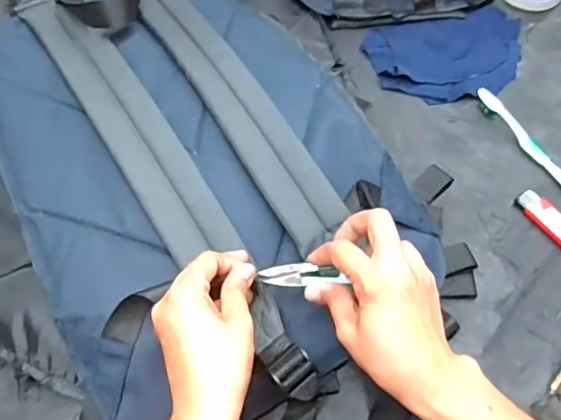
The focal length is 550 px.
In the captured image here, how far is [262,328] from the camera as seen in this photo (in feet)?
1.390

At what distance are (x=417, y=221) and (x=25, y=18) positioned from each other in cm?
41.6

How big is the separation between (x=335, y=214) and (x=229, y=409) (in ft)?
0.592

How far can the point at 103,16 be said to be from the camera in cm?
50.5

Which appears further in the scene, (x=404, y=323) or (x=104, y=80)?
(x=104, y=80)

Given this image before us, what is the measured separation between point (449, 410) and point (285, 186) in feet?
0.701

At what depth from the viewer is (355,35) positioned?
63.4cm

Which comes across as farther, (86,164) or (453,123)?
(453,123)

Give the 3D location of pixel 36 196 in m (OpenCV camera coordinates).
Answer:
(-0.201, -0.012, 0.457)

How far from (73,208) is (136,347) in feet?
0.416

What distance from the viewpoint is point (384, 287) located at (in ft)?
1.167

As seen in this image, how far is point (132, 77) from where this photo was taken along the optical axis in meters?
0.499

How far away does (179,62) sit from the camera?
0.503 meters

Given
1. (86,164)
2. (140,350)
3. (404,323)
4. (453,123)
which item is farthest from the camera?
(453,123)

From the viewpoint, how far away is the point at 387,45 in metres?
0.628

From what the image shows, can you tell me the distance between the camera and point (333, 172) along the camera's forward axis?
0.491 metres

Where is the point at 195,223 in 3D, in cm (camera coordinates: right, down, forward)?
(-7.0, 1.1, 45.5)

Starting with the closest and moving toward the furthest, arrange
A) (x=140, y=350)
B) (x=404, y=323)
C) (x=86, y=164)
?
(x=404, y=323) → (x=140, y=350) → (x=86, y=164)

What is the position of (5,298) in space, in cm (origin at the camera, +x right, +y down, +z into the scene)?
(-22.0, 7.1, 44.6)

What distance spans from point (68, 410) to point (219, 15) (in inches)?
15.32

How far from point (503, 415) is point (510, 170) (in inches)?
10.92

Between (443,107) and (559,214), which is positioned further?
(443,107)

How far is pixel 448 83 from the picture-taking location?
59.4 centimetres
